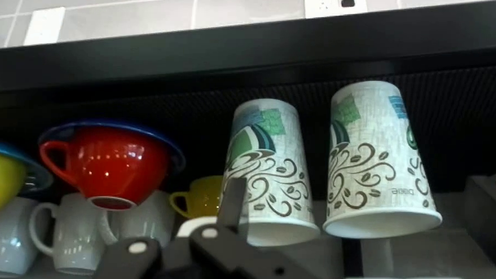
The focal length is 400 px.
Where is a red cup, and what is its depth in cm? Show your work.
Position in the image: (121, 164)
Edge pixels: (93, 203), (113, 127)
Apparent span = √((113 - 93)² + (203 - 127)²) = 79 px
True span ≈ 7.6 cm
Depth = focal length × true span / apparent span = 400 × 7.6 / 79 = 38.5 cm
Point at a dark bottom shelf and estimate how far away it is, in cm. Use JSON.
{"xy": [280, 46], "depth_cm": 31.8}
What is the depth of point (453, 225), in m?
0.555
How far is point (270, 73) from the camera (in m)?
0.319
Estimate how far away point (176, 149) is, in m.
0.387
